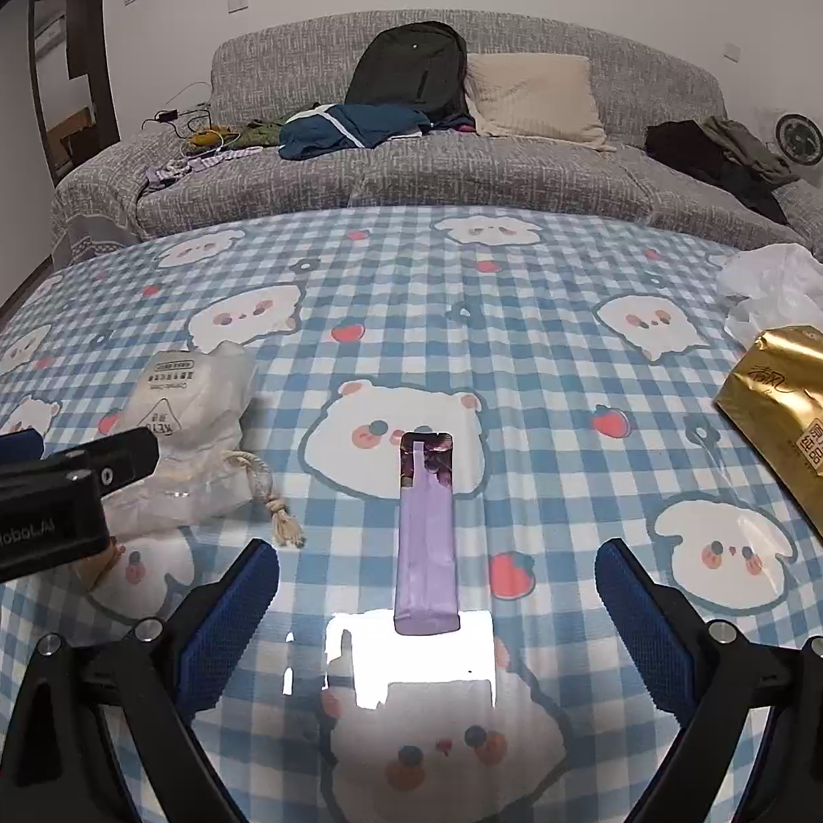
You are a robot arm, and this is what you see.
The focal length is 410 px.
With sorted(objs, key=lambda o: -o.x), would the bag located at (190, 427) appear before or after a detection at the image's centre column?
After.

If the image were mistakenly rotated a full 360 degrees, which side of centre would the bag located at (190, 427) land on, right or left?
Left.

